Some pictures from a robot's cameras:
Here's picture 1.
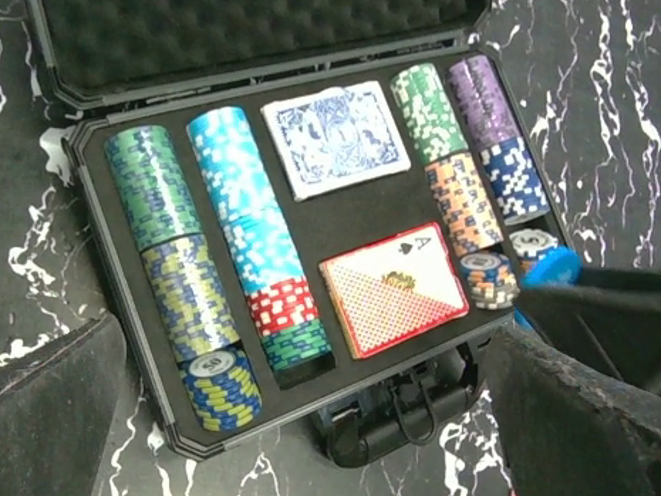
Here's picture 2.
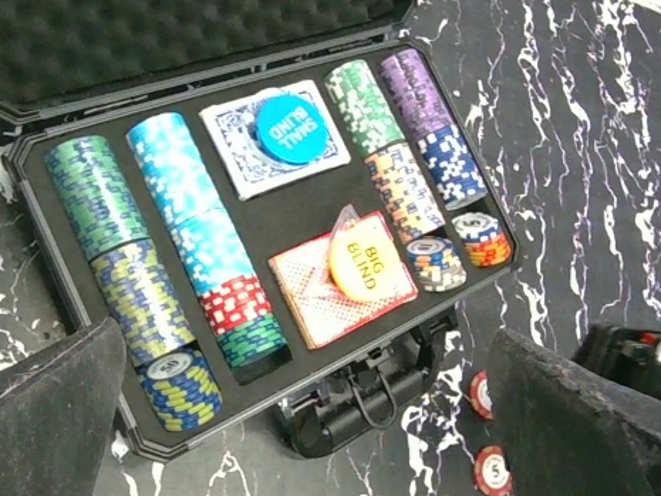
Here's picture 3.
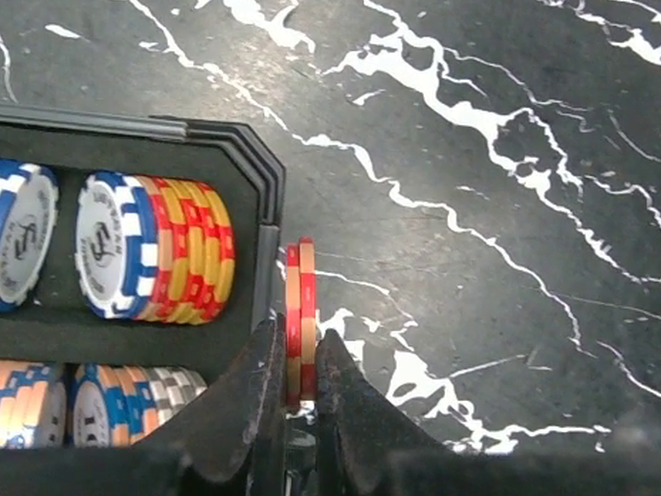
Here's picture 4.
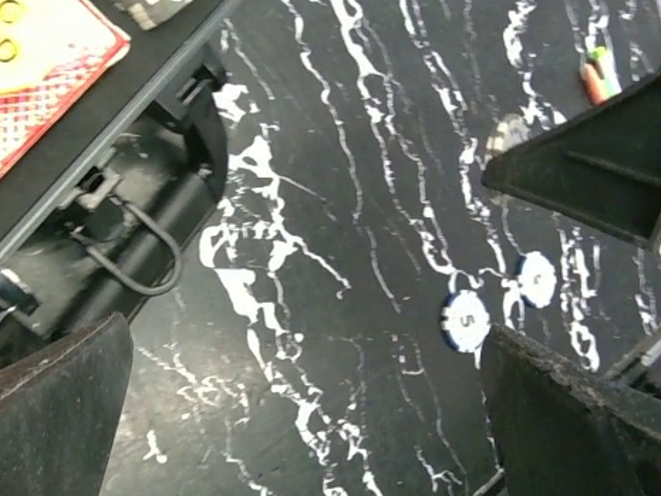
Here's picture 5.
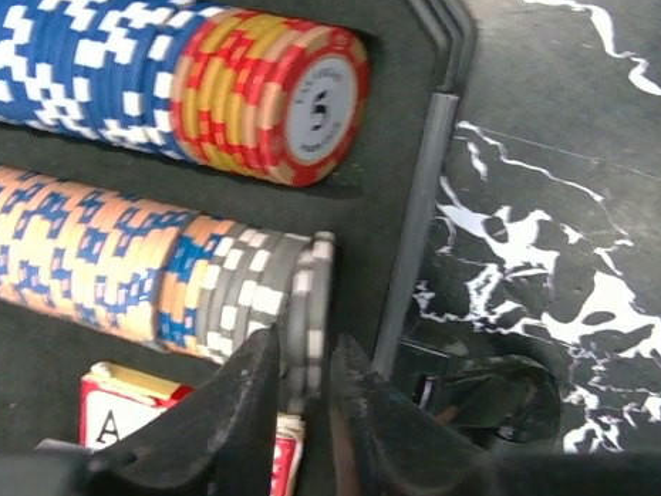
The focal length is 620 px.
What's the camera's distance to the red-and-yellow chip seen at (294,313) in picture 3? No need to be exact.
The depth is 5 inches.

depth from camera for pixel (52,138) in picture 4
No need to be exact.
I'd estimate 8 inches.

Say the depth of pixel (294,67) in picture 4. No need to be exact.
Roughly 13 inches from the viewpoint.

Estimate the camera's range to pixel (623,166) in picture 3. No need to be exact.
Roughly 9 inches from the viewpoint.

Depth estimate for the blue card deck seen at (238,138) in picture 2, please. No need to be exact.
I'd estimate 16 inches.

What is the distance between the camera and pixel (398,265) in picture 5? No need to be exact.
Close to 6 inches.

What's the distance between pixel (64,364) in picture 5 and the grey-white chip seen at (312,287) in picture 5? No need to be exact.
Approximately 4 inches.

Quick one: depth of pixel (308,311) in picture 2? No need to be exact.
Depth: 16 inches.

